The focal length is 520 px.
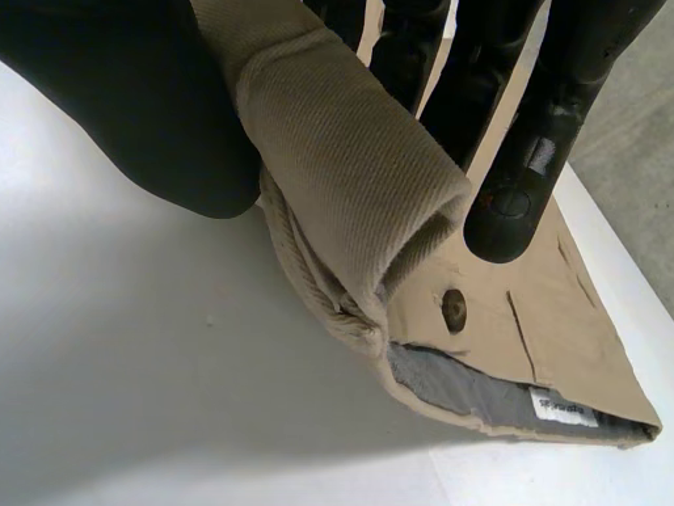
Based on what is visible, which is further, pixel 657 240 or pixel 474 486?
pixel 657 240

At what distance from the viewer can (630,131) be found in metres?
0.638

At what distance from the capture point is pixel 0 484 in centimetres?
12.9

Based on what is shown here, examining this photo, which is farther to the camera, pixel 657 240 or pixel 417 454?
pixel 657 240

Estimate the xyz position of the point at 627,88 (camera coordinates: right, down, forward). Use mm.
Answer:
(364, -207, 638)

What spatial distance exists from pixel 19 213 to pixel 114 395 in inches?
2.67

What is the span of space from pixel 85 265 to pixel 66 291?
1.2 centimetres

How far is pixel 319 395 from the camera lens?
20.2 centimetres

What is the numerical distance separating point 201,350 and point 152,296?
25 mm

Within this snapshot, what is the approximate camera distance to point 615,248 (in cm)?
62.4

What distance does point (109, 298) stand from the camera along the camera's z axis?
170 millimetres

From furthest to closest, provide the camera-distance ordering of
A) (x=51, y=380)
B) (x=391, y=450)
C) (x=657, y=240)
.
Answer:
(x=657, y=240) > (x=391, y=450) > (x=51, y=380)

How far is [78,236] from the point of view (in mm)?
175

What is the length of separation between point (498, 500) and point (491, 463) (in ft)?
0.054

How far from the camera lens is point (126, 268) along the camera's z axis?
179 mm

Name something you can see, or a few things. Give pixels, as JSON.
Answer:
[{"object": "button", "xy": [453, 311]}, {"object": "waistband", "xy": [345, 160]}, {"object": "white label", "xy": [564, 410]}]

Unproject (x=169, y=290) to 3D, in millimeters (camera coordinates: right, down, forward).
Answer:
(-60, 13, 185)

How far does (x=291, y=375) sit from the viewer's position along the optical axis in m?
0.198
